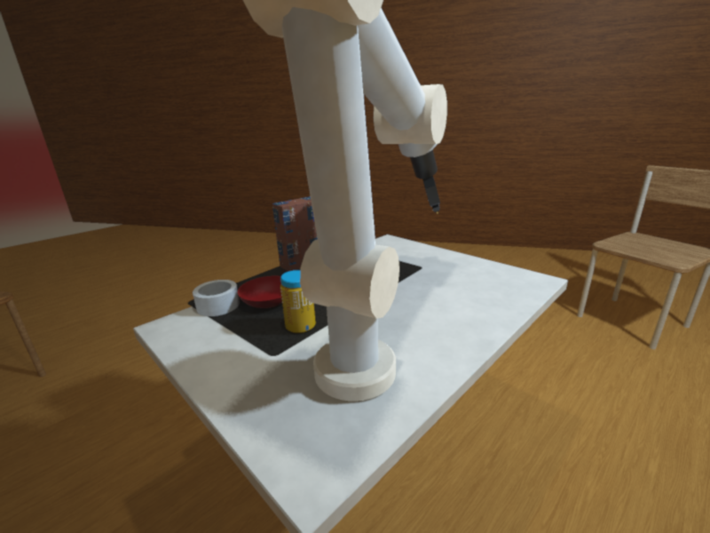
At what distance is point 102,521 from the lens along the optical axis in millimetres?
1144

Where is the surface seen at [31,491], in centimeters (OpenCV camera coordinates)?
(-112.4, 78.2, 124.7)

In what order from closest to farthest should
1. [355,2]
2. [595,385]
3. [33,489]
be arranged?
[355,2] < [33,489] < [595,385]

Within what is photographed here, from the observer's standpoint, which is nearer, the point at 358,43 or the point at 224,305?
the point at 358,43

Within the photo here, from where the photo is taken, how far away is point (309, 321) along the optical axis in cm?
75.2

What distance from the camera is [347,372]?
585mm

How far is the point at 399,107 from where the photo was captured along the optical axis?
2.007 feet

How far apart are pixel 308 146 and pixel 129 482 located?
4.708 ft

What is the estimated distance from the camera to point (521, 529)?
1082 millimetres

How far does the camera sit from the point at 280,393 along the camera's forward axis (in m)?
0.597

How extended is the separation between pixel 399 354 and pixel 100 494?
4.138 ft

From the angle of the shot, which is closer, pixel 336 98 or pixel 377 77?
pixel 336 98

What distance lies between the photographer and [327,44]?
14.73 inches

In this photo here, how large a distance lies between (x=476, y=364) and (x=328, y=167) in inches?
17.39

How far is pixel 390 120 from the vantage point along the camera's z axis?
66.6 cm

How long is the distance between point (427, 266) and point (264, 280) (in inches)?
18.46

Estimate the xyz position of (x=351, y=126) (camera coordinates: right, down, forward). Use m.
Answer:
(-0.005, -0.164, 0.421)
